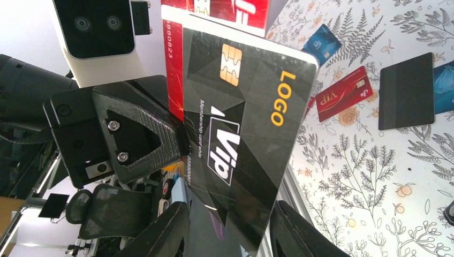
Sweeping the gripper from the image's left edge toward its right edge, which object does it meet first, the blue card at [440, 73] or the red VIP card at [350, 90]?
the red VIP card

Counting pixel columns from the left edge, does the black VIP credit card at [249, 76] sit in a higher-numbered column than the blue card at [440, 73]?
no

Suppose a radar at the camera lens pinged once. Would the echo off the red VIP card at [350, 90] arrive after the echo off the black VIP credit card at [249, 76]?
yes

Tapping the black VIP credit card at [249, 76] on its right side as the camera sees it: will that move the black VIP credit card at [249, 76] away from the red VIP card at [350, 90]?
yes

